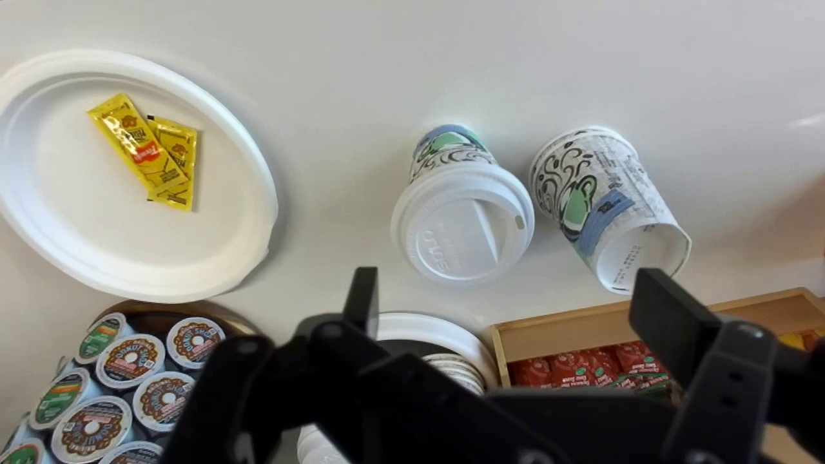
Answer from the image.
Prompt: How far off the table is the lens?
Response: 36.2cm.

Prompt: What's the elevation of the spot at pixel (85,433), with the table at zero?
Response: 15.2cm.

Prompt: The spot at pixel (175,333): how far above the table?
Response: 5.4cm.

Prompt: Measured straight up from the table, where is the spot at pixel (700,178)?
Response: 0.0cm.

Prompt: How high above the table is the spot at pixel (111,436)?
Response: 15.3cm.

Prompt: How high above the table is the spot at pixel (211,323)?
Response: 3.3cm.

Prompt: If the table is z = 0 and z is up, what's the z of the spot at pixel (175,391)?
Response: 10.9cm.

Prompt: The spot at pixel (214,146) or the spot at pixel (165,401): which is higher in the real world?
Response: The spot at pixel (165,401).

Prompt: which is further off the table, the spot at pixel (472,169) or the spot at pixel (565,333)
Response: The spot at pixel (472,169).

